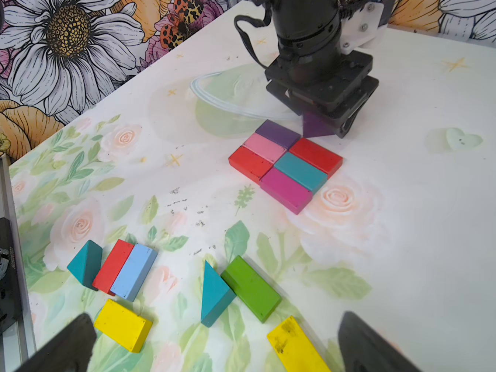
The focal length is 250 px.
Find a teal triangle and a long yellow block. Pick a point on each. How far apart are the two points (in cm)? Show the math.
Teal triangle: pixel (212, 295), depth ≈ 24.3 cm
Long yellow block: pixel (302, 356), depth ≈ 20.9 cm
Offset in the image plane ≈ 8.3 cm
Depth offset = 24.3 − 20.9 = 3.4 cm
Distance = √(offset in the image plane² + depth offset²) = √(8.3² + 3.4²) = 9.0 cm
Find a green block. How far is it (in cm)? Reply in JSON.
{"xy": [250, 287], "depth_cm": 25.1}
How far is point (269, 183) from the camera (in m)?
0.313
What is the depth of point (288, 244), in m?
0.279
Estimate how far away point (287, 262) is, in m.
0.269
